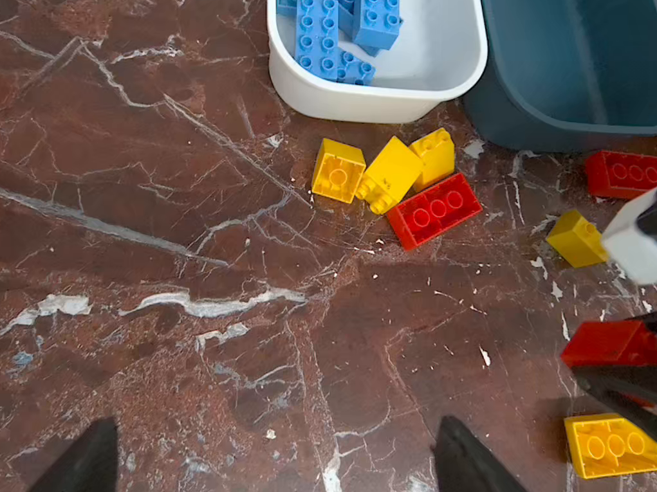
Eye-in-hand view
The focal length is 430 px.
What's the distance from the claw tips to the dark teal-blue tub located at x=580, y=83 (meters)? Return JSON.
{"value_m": 0.447}
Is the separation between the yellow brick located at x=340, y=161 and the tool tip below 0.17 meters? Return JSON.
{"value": false}
